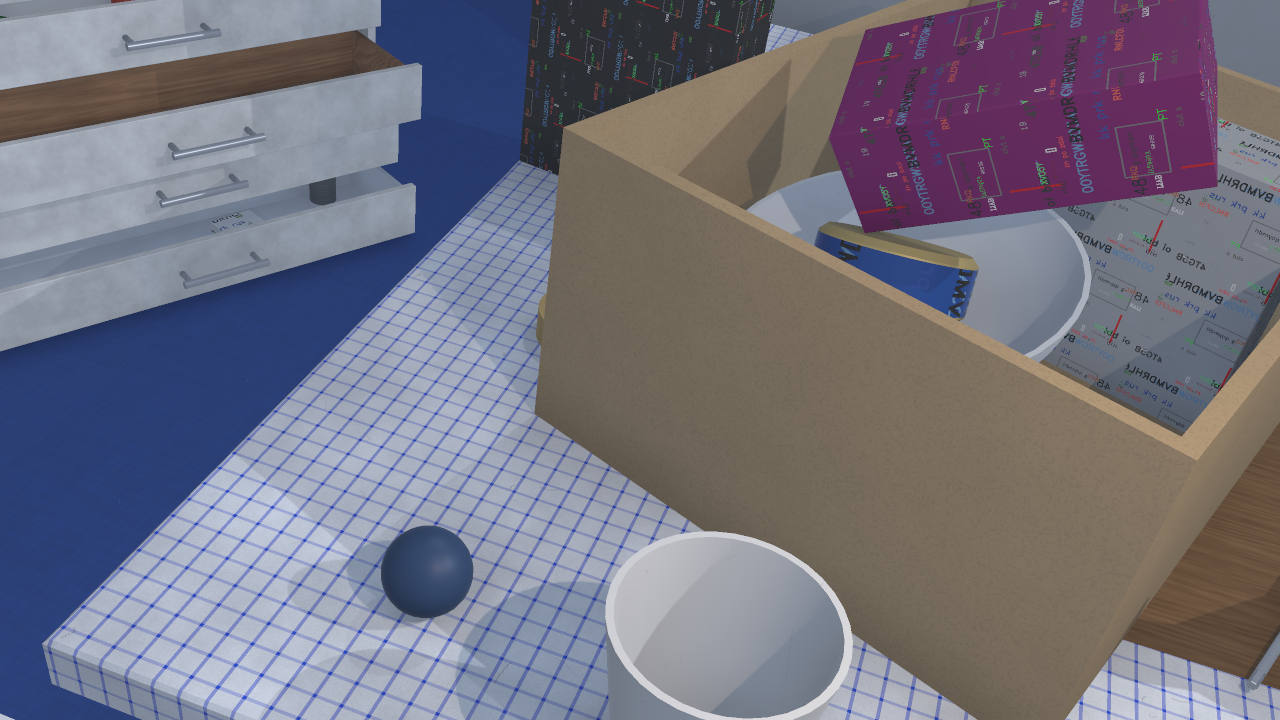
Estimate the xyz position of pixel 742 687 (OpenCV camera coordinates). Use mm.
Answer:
(42, 133, 489)

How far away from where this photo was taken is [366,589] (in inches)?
21.23

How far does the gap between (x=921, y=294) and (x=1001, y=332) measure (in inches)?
2.63

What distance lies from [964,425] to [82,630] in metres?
0.370

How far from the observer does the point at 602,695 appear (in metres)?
0.510

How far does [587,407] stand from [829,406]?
0.501 ft

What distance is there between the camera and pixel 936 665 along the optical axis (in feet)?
1.735

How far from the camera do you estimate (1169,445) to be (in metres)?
0.417

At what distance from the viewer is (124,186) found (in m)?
1.634

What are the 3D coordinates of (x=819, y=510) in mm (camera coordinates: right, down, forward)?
(80, 67, 539)

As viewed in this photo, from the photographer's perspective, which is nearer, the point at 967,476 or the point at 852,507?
the point at 967,476

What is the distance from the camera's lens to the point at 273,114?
165.4cm

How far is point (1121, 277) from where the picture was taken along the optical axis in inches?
27.38

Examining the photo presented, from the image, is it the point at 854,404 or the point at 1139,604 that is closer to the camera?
the point at 854,404

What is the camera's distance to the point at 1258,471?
0.696m

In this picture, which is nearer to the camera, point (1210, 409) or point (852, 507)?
point (1210, 409)

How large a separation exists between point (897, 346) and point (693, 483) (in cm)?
15.0
